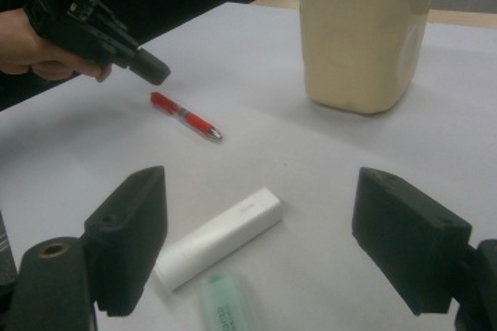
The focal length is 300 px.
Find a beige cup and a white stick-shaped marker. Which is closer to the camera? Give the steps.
Beige cup: at (361, 51), depth: about 22.7 cm
White stick-shaped marker: at (221, 235), depth: about 18.5 cm
Comparison: 18.5 < 22.7
Closer to the camera: white stick-shaped marker
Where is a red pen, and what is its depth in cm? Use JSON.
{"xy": [187, 116], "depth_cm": 31.7}
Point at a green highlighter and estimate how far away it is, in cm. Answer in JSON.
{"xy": [227, 305], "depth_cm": 15.9}
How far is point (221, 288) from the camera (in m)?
0.166
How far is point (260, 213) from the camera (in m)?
0.192
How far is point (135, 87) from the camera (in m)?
0.411
